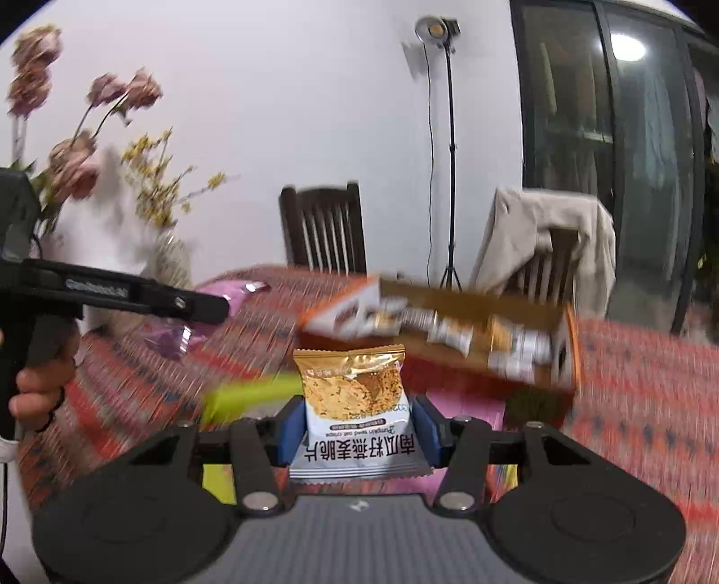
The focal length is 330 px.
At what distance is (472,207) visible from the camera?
1690mm

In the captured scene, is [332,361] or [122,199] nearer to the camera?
[332,361]

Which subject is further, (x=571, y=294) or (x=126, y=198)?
(x=571, y=294)

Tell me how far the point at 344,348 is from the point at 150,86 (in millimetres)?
561

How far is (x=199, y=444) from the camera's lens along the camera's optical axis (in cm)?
7.9

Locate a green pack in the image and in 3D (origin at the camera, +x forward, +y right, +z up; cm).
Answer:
(247,395), at (34.3, -12.2, -7.7)

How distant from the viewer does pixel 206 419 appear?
327mm

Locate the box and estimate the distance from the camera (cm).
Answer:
(472, 301), 50.0 cm

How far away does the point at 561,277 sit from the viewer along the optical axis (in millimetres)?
1085

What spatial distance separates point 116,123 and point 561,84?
7.193 feet

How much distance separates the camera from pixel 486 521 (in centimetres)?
4.9

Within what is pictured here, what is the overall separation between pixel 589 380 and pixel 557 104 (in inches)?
77.92

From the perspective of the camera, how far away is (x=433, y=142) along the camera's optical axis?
1574mm

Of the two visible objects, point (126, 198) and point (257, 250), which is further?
point (257, 250)

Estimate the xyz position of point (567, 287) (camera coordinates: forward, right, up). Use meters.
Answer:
(1.078, 0.780, 0.139)

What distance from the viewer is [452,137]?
153.1 centimetres

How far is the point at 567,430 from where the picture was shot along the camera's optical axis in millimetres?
292

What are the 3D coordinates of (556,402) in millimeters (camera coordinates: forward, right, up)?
(268, 183, -73)

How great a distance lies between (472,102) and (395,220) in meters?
0.847
